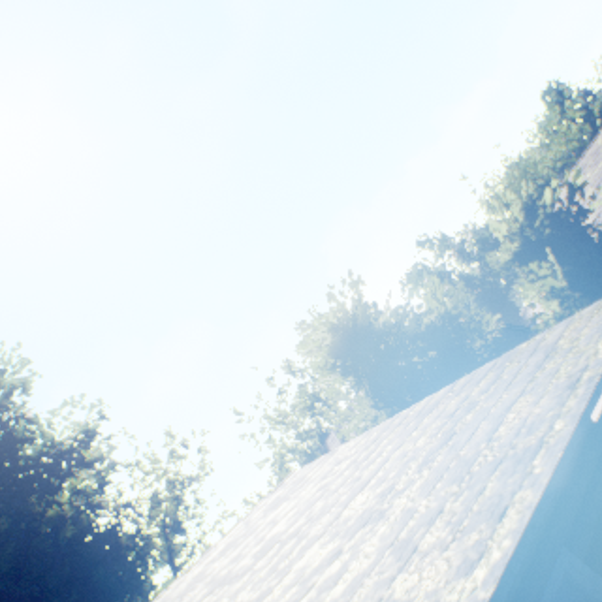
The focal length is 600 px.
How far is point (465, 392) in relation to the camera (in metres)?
7.30

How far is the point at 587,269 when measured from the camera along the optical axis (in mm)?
11573

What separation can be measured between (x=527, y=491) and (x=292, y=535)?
3951 mm

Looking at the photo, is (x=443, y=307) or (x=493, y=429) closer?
(x=493, y=429)

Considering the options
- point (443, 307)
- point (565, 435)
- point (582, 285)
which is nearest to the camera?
point (565, 435)

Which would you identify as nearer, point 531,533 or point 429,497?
point 531,533

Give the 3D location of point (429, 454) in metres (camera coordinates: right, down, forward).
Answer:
(1.31, 1.56, 5.79)

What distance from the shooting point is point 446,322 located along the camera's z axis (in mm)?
16276

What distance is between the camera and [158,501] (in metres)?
37.3

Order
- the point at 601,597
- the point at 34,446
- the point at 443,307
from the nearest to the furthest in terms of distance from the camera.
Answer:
the point at 601,597
the point at 443,307
the point at 34,446

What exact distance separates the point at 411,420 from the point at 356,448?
4.33 feet

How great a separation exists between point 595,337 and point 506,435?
1606 mm

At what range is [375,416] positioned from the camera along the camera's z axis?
15.2 metres

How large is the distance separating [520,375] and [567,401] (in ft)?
5.92

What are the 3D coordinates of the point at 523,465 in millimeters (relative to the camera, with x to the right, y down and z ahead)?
(1533, 1135, 3832)

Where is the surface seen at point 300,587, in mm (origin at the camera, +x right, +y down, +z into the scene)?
(5, 2401, 4818)

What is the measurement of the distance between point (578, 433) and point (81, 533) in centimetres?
3523

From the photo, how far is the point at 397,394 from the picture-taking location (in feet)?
52.7

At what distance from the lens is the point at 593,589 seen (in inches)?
199

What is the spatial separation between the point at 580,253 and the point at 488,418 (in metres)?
8.15

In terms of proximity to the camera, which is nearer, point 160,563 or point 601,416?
point 601,416

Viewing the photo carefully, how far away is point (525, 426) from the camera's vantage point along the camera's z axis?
4.54 metres

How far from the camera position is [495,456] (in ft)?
14.4
